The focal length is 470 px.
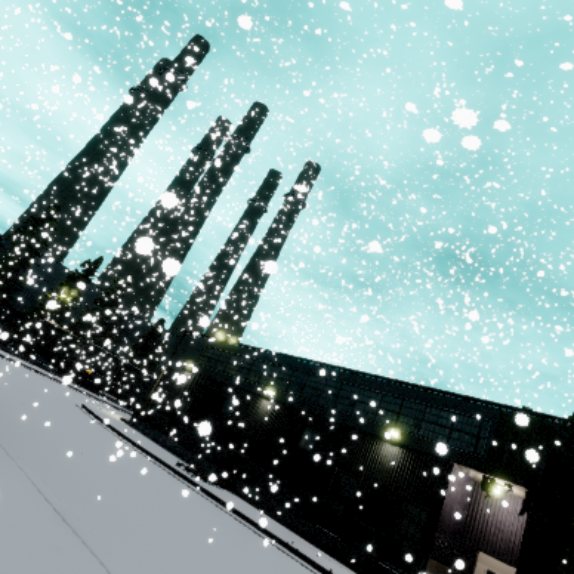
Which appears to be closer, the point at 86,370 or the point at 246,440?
the point at 246,440

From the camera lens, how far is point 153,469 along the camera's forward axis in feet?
73.5

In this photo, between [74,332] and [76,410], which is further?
[74,332]

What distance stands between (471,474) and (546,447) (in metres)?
3.35

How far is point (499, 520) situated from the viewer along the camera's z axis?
19783mm

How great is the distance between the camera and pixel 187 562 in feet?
35.0

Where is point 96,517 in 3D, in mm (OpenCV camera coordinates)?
(-3910, 4671, 10591)

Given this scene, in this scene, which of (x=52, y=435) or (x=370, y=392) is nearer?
(x=52, y=435)

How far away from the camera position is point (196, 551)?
1203 cm

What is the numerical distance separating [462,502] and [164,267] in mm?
19975

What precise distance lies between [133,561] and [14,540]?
314 cm

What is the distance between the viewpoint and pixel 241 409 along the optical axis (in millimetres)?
30120

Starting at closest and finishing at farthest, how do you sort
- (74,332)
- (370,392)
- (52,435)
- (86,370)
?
(52,435), (370,392), (86,370), (74,332)

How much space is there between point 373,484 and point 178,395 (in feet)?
58.2

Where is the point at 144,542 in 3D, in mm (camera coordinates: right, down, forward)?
(-2902, 5139, 10530)

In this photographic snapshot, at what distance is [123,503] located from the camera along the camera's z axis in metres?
13.0

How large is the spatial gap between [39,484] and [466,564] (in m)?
17.2

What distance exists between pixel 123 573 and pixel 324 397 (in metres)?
19.8

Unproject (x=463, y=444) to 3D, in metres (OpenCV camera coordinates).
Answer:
(7.30, 6.34, 20.23)

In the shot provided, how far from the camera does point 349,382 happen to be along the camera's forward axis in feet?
84.1

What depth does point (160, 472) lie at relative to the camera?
22724mm

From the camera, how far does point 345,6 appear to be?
3.82m

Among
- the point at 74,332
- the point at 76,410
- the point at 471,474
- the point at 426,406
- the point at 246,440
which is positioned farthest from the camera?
the point at 74,332
